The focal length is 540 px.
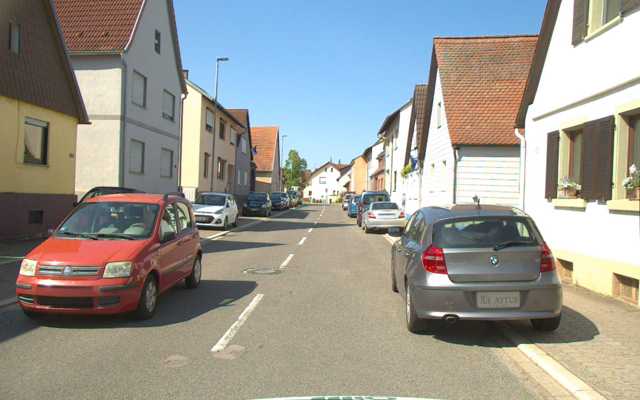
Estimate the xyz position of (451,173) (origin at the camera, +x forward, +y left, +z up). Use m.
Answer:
(20.22, -4.75, 0.84)

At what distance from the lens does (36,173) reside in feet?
50.5

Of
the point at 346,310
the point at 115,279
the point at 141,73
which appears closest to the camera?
the point at 115,279

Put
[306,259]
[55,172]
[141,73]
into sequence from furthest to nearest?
[141,73] > [55,172] > [306,259]

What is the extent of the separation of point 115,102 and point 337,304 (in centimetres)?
1646

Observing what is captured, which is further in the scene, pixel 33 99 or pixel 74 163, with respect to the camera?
pixel 74 163

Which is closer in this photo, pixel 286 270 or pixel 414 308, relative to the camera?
pixel 414 308

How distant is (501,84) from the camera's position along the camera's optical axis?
67.6 ft

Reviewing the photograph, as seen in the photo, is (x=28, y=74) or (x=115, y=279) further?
(x=28, y=74)

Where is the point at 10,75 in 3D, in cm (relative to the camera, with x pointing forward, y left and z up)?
(1402, 821, 301)

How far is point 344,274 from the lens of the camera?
1085 cm

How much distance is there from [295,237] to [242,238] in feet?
6.62

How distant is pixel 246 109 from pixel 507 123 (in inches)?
1370

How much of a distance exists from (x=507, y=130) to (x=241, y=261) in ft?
36.7

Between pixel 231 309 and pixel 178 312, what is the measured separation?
0.70m

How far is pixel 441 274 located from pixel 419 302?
52 cm

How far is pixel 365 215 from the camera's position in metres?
22.6

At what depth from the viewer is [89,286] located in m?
6.64

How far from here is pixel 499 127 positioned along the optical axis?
19.3 meters

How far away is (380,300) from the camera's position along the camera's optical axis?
8.15 m

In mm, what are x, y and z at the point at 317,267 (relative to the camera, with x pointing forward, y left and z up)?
(11645, 176, -1464)

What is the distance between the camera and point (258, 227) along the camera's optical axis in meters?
26.2

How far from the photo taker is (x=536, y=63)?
37.8 feet
